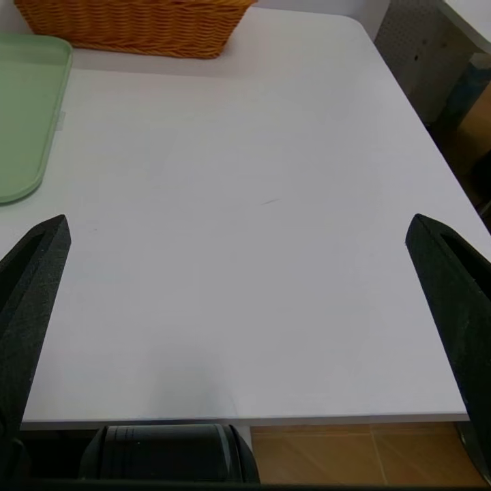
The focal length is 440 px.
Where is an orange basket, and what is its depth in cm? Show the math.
Position in the image: (172, 28)
Endpoints: (31, 29), (234, 29)
Size in pixels = 234 - 31 = 203 px
True size ≈ 23.4 cm
Distance = focal length × true size / size in pixels = 440 × 23.4 / 203 = 50.7 cm
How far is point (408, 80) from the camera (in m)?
1.005
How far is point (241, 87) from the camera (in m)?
0.506
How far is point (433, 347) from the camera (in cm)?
31.6
